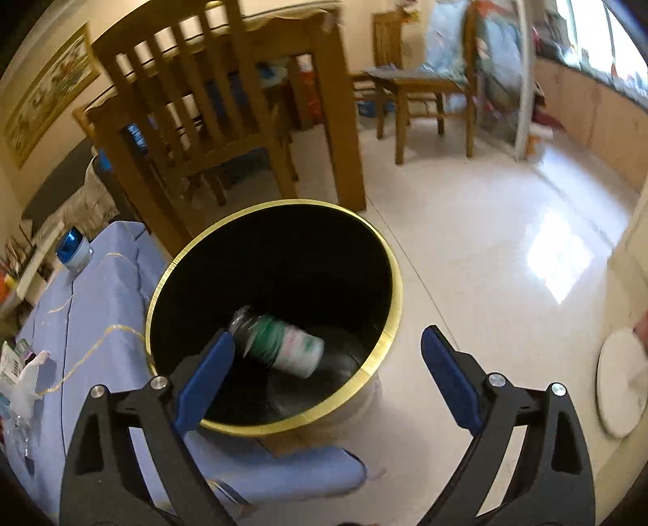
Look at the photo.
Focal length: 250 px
**Question:** Does this frame include the bin?
**Answer:** Yes

**Question:** Camera-to-surface at (409, 314) range (millimeters)? Roughly is fine. Answer in a sentence.
**Answer:** Along the camera's viewing axis, the surface at (409, 314) is 627 millimeters out.

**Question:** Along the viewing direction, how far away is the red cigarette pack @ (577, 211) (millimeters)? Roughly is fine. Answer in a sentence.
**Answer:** The camera can't see the red cigarette pack from here.

**Question:** At what distance from the camera does the surface at (257, 267) appear (millimeters)? Roughly is fine. Answer in a sentence.
**Answer:** The distance between the camera and the surface at (257, 267) comes out to 304 millimeters.

